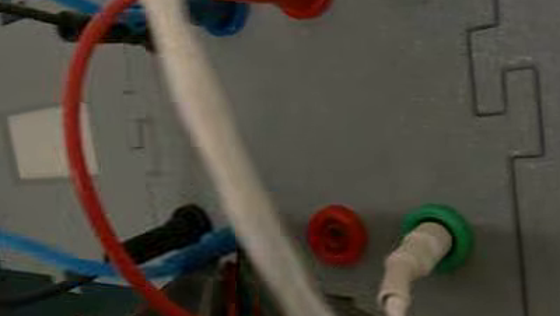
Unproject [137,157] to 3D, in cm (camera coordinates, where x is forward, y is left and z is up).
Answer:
(17.6, 4.3, 0.0)

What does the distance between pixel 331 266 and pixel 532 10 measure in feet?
0.228

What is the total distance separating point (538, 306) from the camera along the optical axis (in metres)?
0.121

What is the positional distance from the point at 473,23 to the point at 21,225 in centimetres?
17.7

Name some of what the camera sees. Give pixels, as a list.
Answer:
- red wire [81,178]
- white wire [226,155]

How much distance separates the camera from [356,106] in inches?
5.28

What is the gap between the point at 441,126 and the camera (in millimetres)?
125

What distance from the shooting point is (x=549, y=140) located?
0.115m

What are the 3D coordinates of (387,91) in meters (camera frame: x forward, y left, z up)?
(0.130, -0.022, 0.014)

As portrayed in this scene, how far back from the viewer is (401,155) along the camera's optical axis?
0.131 metres

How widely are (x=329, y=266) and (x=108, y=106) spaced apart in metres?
0.083

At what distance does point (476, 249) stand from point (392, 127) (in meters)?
0.030

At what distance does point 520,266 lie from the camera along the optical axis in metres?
0.122

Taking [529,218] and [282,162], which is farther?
[282,162]

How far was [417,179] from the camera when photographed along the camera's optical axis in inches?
5.10

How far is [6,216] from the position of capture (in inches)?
8.84

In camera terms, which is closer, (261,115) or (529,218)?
(529,218)
